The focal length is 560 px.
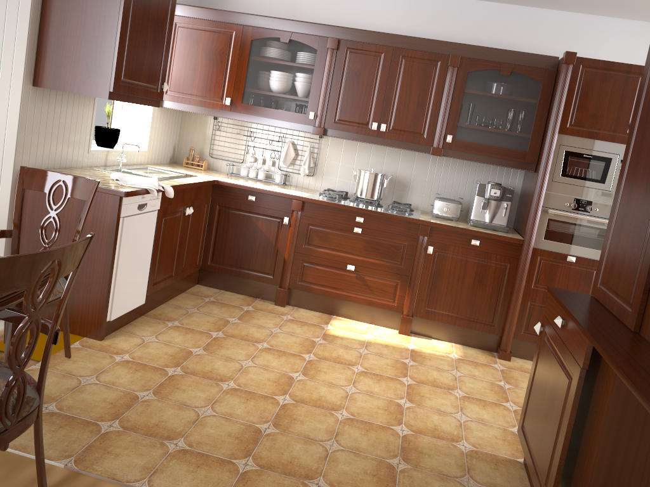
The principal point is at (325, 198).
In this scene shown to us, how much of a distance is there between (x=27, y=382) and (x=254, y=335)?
209 cm

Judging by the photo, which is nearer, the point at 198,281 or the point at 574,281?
the point at 574,281

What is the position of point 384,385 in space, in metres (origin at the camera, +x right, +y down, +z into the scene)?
(0.32, 1.01, 3.01)

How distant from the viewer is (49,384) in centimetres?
244

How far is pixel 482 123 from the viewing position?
12.5 ft

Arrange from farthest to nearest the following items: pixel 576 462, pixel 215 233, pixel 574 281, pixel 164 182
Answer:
pixel 215 233 > pixel 574 281 > pixel 164 182 > pixel 576 462

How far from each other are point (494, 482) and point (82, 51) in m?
2.77

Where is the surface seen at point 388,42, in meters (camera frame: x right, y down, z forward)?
(0.44, -1.09, 3.91)

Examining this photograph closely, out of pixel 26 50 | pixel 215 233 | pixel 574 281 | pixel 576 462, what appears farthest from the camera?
pixel 215 233

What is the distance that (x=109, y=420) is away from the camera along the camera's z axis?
2247 millimetres

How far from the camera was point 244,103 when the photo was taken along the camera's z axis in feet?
13.5

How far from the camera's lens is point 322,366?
313 cm

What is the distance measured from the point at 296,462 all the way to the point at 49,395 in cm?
108

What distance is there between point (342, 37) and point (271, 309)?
6.51ft

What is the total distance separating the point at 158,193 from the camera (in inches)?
128

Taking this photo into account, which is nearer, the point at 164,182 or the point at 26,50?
the point at 26,50

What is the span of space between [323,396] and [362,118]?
1.98m

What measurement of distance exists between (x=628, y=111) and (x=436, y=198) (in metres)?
1.34

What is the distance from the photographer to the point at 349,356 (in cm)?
334

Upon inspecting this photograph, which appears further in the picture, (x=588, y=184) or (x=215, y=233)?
(x=215, y=233)

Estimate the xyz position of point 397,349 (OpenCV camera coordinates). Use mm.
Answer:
(465, 963, 3590)

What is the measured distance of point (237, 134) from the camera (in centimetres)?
463

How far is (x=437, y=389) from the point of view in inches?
122
